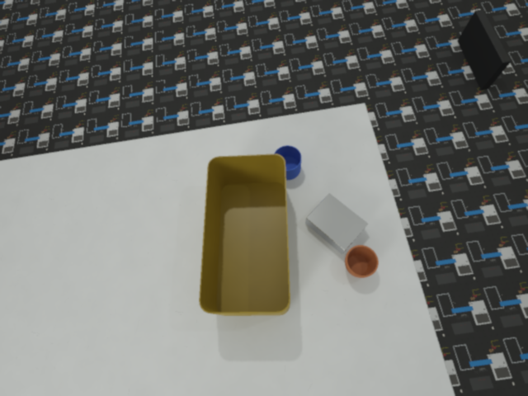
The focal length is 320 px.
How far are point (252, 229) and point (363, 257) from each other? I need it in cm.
26.2
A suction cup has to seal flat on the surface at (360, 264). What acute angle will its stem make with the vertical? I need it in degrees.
0
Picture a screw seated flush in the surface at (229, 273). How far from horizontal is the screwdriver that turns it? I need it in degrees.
90
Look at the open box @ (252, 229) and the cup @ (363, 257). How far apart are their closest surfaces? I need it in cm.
11.9
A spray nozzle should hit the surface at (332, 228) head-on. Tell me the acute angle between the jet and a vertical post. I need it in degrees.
0
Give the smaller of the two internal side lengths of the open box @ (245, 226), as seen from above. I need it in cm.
15.9
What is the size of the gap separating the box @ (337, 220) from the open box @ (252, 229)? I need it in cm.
4.2
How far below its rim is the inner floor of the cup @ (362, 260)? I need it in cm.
4.8
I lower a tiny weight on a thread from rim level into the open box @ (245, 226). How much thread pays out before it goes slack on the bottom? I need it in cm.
14.2
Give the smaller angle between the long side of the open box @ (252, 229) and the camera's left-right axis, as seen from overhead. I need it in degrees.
90
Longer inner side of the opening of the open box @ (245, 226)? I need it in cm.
31.1
